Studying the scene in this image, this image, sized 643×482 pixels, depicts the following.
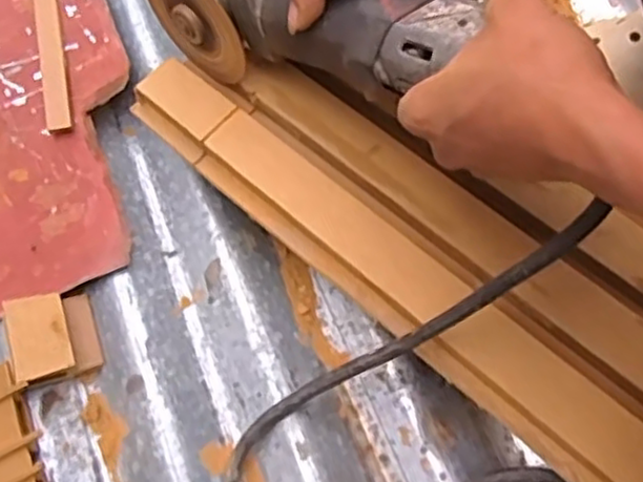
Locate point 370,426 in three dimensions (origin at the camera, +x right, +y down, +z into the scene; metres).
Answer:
(0.029, 0.114, 0.478)

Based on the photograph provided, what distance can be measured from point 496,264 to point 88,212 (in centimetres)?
28.0

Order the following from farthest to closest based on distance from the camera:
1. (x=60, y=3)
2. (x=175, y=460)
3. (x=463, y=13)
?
(x=60, y=3)
(x=175, y=460)
(x=463, y=13)

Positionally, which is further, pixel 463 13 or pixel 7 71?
pixel 7 71

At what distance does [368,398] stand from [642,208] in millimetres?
254

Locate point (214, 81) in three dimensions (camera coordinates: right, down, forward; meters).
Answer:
(-0.075, -0.113, 0.486)

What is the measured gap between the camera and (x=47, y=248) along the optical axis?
0.498 m

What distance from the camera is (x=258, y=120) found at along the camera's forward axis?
0.495 meters

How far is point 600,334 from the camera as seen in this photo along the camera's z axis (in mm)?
437

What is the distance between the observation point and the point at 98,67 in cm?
54.4

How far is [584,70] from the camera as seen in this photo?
0.289 m

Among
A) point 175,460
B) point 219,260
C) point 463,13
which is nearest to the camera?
point 463,13

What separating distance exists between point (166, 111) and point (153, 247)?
0.103 metres

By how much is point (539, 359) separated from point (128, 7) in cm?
42.9

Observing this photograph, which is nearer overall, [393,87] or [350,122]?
[393,87]

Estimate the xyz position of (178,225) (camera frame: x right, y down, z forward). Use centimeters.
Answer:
(-10.7, -1.4, 52.4)

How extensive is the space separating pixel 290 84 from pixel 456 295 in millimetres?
178

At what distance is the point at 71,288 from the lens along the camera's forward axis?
1.608ft

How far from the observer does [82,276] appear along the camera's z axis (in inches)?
19.39

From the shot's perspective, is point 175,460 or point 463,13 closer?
point 463,13

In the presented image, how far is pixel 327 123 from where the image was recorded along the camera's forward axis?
0.476m

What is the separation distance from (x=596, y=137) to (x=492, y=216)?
16.7 centimetres

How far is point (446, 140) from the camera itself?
1.102ft
